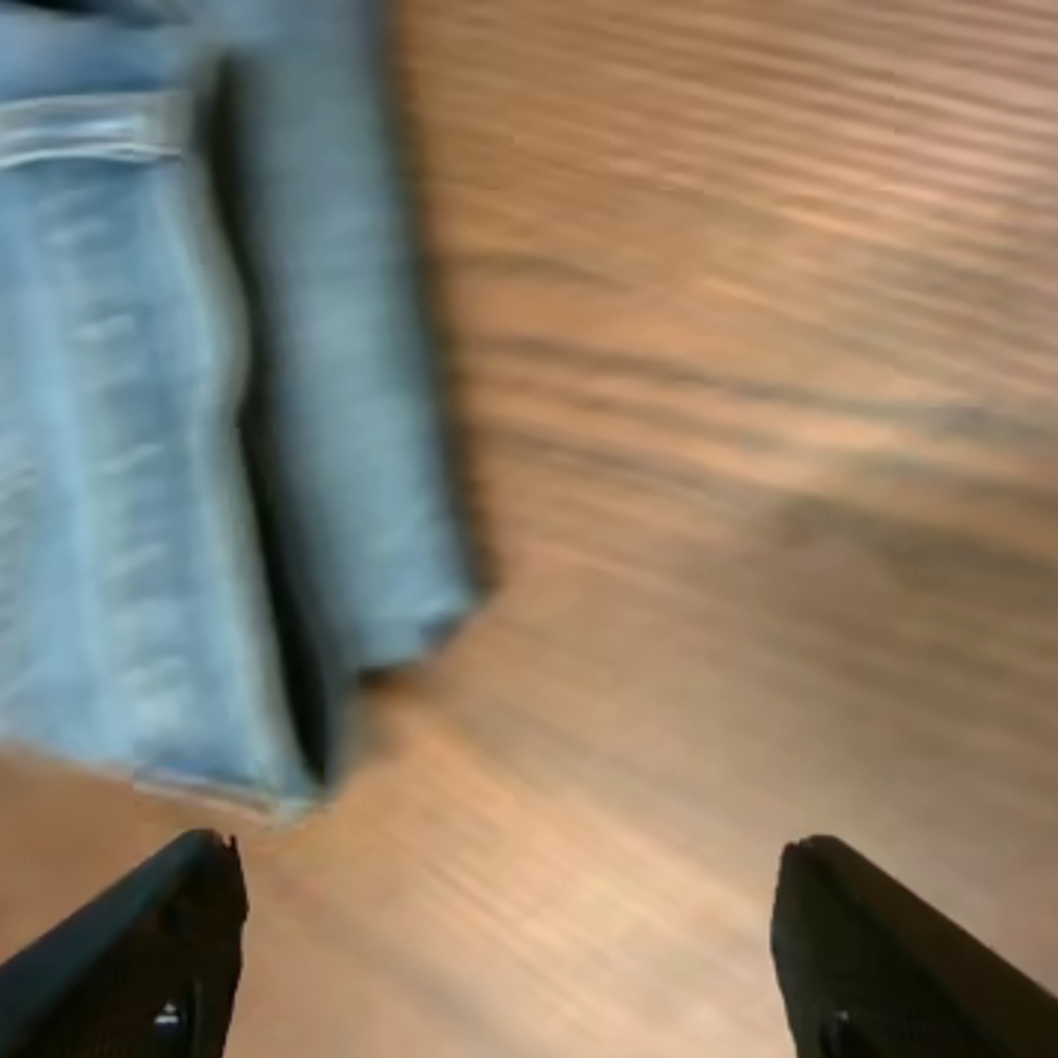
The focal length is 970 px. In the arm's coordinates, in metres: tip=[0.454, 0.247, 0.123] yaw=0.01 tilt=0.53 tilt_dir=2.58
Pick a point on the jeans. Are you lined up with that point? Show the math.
Jeans: pixel (69, 479)
Where the gripper would land: (770, 615)
Error right in the image ≈ -0.146 m
Error up in the image ≈ 0.027 m
Image right, in the arm's axes = (cos(yaw), sin(yaw)) = (cos(0.01), sin(0.01)) = (1.000, 0.010)
Image up, in the arm's axes = (-sin(yaw), cos(yaw)) = (-0.010, 1.000)
Move = error right * image right + error up * image up = -0.146 * (1.000, 0.010) + 0.027 * (-0.010, 1.000) = (-0.146, 0.026) m
Goal = tip + move = (0.454, 0.247) + (-0.146, 0.026) = (0.308, 0.273) m
Distance to move = sqrt((-0.146)^2 + 0.026^2) = 0.148 m
Lined up (within 0.02 m)? 0.148 >= 0.02, so no
